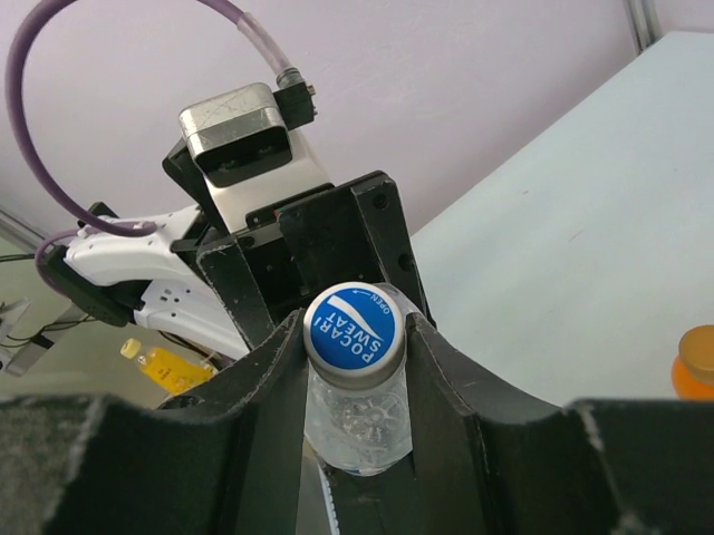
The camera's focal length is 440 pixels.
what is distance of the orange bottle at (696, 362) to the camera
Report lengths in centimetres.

The depth of the orange bottle at (696, 362) is 31.2 centimetres.

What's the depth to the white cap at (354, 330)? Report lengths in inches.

Relative to the camera, the white cap at (354, 330) sits at a depth of 4.8 inches.

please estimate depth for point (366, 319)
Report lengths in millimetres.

Point (366, 319) has a depth from the camera of 122 millimetres.

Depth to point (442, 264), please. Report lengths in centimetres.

The camera is separated from point (442, 264) by 72.6 centimetres.

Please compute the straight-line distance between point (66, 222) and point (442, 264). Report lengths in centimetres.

Measured point to point, point (66, 222) and point (442, 264) are 61.5 centimetres apart.

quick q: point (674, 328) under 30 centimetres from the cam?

No.

